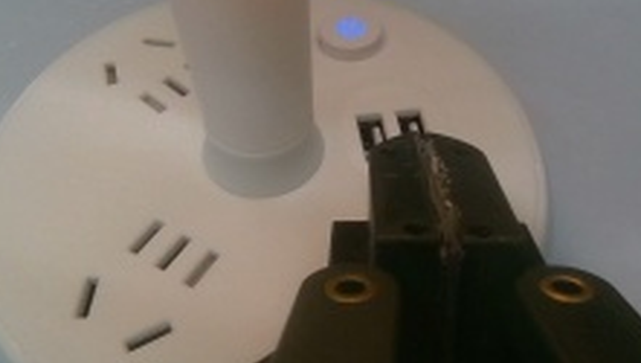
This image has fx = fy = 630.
What depth does the camera see the small button at pixel 352,33 at? Reply in plain English.
The range from the camera to the small button at pixel 352,33 is 5.9 inches.
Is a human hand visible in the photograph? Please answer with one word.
No
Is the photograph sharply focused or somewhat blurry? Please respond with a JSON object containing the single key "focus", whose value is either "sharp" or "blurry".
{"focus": "blurry"}
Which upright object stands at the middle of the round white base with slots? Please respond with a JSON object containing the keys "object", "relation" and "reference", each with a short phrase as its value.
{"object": "white cylindrical post", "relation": "on", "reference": "round white base with slots"}
